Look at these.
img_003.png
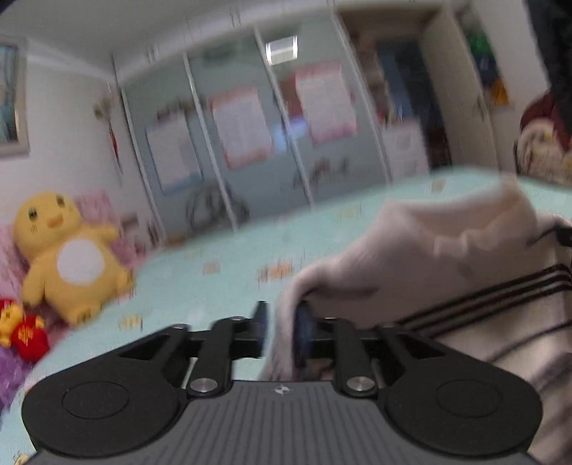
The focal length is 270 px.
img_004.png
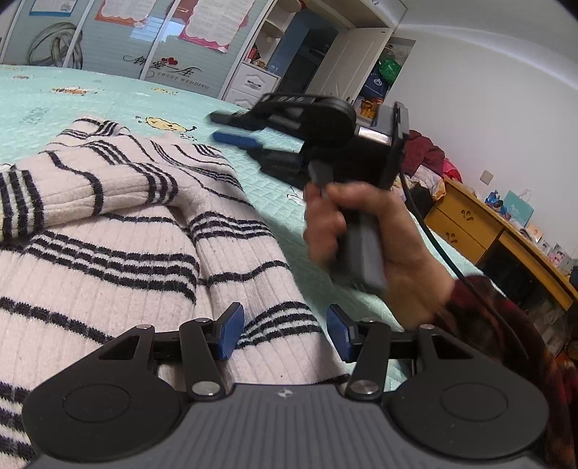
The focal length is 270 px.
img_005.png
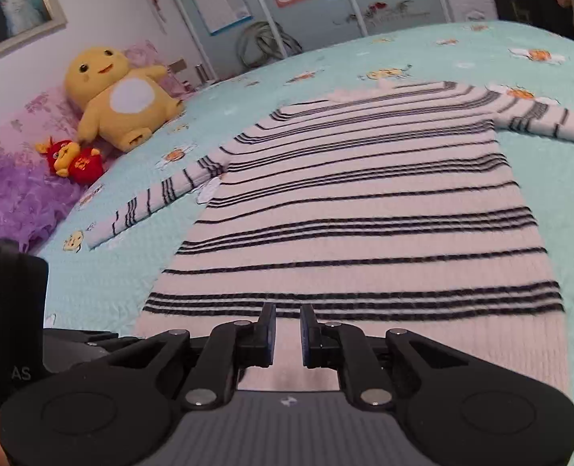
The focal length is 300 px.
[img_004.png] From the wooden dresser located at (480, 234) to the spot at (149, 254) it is 1.46 m.
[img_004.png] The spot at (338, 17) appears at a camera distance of 2.23 m.
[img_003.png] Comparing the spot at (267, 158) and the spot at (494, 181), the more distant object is the spot at (267, 158).
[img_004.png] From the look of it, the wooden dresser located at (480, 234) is 1.11 m from the camera.
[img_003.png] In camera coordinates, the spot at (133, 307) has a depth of 0.77 m.
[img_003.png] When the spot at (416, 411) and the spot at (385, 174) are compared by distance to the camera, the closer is the spot at (416, 411).
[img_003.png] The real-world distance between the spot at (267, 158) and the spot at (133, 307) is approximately 1.60 m.
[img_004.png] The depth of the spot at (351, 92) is 2.28 m.
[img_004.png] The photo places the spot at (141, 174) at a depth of 0.15 m.
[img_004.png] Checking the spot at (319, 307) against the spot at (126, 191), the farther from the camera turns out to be the spot at (319, 307).
